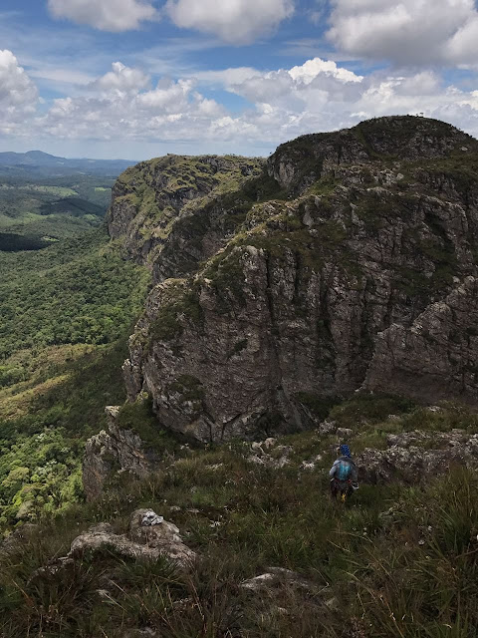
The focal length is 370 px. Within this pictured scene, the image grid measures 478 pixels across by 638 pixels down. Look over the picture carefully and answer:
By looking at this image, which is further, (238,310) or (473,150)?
(473,150)

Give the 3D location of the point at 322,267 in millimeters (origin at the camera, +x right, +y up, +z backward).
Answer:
(8807, 5432, -39250)

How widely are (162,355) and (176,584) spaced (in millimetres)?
35201

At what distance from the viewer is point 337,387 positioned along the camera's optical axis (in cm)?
3803

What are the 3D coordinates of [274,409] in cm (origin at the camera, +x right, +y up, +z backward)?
(382, -975, -4009)

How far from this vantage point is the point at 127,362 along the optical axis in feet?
169

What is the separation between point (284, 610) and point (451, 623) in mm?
2255

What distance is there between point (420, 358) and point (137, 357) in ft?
112

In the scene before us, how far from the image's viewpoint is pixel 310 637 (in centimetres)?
470

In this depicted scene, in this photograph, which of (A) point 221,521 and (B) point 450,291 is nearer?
(A) point 221,521

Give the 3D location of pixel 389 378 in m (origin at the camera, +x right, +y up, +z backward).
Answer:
(13.73, -5.39, -33.72)

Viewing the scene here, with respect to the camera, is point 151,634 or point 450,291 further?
point 450,291

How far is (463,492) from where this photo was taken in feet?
22.0

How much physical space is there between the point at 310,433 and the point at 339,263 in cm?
1858

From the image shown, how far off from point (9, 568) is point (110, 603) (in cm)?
244

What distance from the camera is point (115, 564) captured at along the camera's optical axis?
23.7 ft

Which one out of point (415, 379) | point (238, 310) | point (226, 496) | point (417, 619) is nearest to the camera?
point (417, 619)

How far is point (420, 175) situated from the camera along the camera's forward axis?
4403 centimetres

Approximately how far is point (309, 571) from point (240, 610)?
227cm

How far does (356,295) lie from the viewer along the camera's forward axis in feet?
123

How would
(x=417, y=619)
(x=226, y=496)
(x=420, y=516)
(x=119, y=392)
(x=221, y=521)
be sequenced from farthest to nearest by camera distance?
(x=119, y=392) > (x=226, y=496) > (x=221, y=521) > (x=420, y=516) > (x=417, y=619)

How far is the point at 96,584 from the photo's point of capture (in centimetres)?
639

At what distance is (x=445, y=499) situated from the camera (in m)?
6.77
